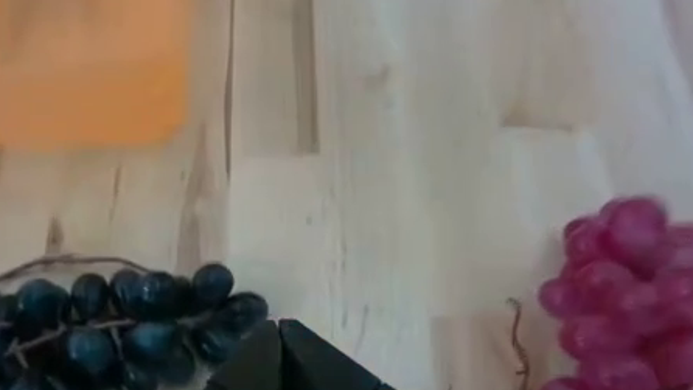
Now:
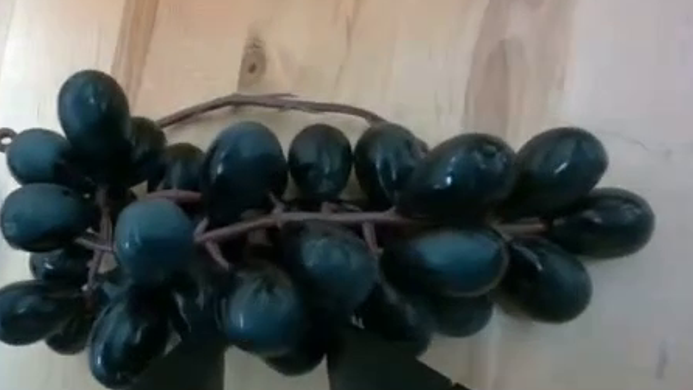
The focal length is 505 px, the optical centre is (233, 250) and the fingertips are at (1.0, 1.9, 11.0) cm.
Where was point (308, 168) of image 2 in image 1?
[80, 300]
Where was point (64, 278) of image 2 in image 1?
out of view
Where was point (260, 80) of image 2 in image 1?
[59, 246]
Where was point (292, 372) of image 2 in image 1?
out of view
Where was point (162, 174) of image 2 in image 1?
out of view
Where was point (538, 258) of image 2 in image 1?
[208, 333]
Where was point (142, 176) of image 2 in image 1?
out of view
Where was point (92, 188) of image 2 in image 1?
out of view
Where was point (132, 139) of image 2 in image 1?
out of view
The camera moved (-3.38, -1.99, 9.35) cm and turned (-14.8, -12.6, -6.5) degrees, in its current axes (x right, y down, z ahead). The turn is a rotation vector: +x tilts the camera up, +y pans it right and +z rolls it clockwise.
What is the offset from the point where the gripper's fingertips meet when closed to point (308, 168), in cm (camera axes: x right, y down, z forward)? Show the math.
In image 1: (80, 300)
Lens distortion: small
Corrected for the turn = (80, 300) rotated by (14.8, 12.6, 6.5) degrees = (198, 158)
Parallax in x = 198 - 308 = -110 px
Pixels from centre = 198 - 233 = -35 px
Depth = (focal length * move right - pixels from centre * move ahead) / parallax = (505 * (-3.38) - (-35) * 9.35) / (-110) = (-1706.9 - (-327.25)) / (-110) = -1379.65 / (-110) = 12.5 cm
Right of the camera = (x - centre x) * depth / focal length = (308 - 233) * 12.5 / 505 = 1.9 cm
Down from the camera = (y - centre y) * depth / focal length = (168 - 250) * 12.5 / 505 = -2.0 cm
From the fingertips = (right, down, depth) - fingertips = (1.9, -2.0, 12.5) - (1.0, 1.9, 11.0) = (0.9, -3.9, 1.5) cm
Between the fingers? no
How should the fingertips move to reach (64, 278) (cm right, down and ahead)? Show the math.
In image 1: out of view, so can't triangulate
Estimated depth ≈ 12.6 cm
Right of the camera = (x - centre x) * depth / focal length = (64 - 233) * 12.6 / 505 = -4.2 cm
Down from the camera = (y - centre y) * depth / focal length = (278 - 250) * 12.6 / 505 = 0.7 cm
From the fingertips = (right, down, depth) - fingertips = (-4.2, 0.7, 12.6) - (1.0, 1.9, 11.0) = (-5.2, -1.2, 1.6) cm
Between the fingers? no
